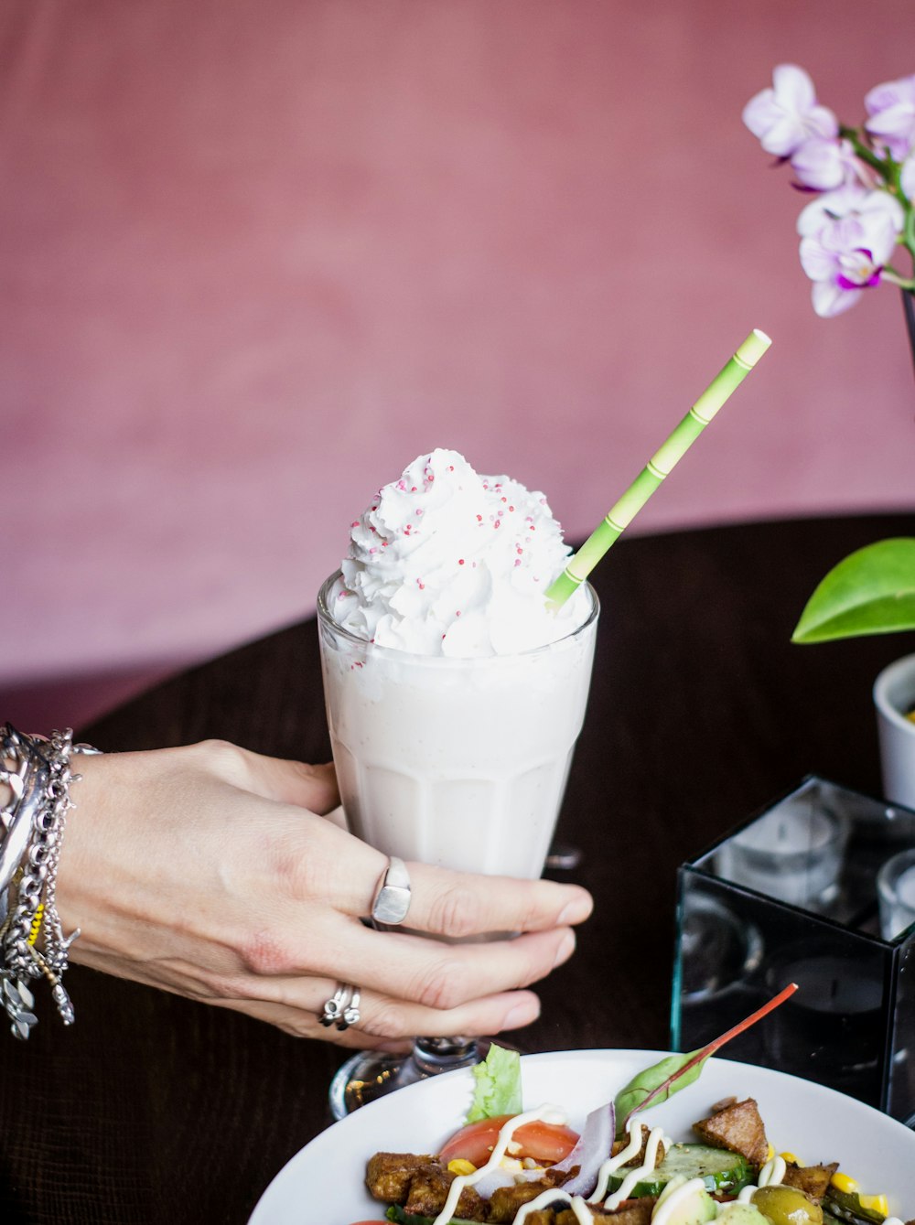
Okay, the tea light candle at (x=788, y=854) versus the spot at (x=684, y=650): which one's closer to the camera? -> tea light candle at (x=788, y=854)
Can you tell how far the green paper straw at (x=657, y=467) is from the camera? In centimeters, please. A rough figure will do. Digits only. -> 62
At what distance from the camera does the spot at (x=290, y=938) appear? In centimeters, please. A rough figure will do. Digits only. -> 61
